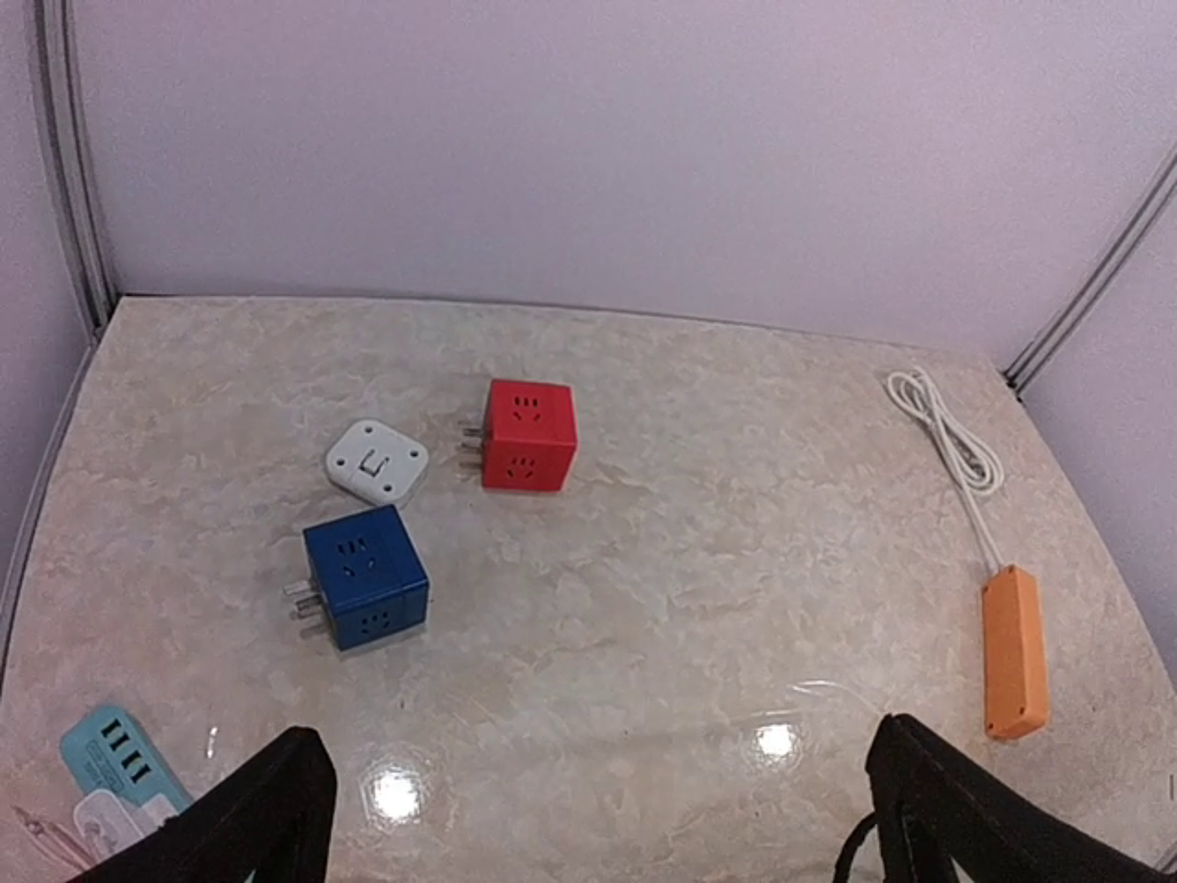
> Is the red cube socket at (528, 435) more than 50 millimetres in width?
yes
> Pick the farther one: the blue cube socket at (365, 580) or the orange power strip at (1016, 648).
the orange power strip
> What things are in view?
A red cube socket, a blue cube socket, a white rounded adapter-like object, an orange power strip with a white cord, a teal power strip with a clear plug, and black gripper fingers are on or above a marbled tabletop with pale panels around it.
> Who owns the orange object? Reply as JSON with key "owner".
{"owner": "can't tell from the photo"}
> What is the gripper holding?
Nothing.
